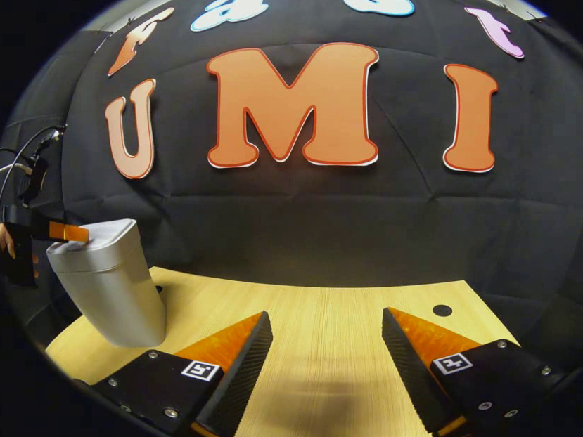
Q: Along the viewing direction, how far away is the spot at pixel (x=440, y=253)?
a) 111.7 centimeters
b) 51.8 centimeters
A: b
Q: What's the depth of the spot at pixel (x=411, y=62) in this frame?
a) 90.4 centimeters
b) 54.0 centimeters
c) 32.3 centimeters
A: c
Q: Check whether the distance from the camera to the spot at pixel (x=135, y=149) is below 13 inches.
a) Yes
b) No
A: b
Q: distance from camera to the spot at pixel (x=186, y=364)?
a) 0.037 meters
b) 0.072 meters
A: b
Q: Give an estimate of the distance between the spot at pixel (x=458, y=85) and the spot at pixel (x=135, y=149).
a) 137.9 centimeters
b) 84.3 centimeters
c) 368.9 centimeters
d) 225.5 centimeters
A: b
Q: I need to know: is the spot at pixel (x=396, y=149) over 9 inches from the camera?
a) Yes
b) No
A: a
